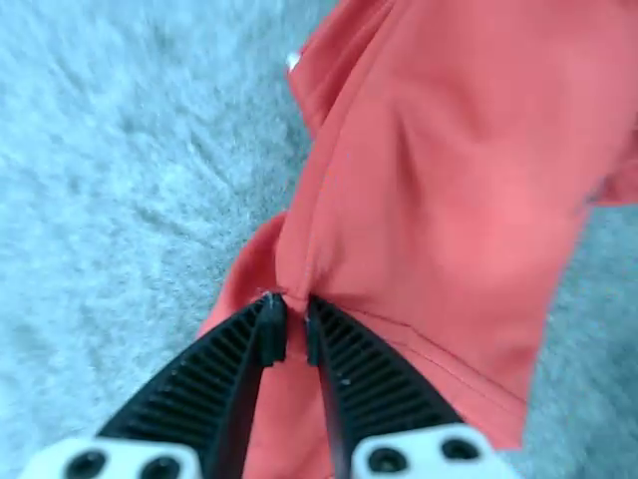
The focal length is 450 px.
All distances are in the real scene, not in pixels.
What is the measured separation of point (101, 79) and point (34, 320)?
0.319 feet

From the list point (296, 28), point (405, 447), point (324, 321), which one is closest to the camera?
point (405, 447)

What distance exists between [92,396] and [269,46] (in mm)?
153

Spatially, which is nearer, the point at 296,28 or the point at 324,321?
the point at 324,321

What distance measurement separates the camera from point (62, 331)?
17.9cm

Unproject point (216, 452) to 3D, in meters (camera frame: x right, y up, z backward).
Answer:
(-0.016, -0.037, -0.078)

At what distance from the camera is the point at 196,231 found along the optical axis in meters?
0.176

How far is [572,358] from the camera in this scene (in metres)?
0.185

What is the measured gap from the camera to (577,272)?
0.182m

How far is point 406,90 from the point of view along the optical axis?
0.133 meters

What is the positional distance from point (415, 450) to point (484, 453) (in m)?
0.011

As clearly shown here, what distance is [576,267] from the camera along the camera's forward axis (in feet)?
0.596

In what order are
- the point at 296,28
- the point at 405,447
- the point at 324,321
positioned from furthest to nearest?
the point at 296,28 → the point at 324,321 → the point at 405,447

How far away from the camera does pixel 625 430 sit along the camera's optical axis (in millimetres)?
189

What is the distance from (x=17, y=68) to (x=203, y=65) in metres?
0.070

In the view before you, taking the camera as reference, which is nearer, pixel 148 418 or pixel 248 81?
pixel 148 418

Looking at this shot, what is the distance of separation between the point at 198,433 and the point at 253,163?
112mm

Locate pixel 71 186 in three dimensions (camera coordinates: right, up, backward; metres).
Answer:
(-0.090, 0.018, -0.174)

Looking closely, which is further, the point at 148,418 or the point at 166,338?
the point at 166,338

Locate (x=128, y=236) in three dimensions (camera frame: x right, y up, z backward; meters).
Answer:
(-0.069, -0.001, -0.176)

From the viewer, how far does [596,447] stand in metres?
0.190

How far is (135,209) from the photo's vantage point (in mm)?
175
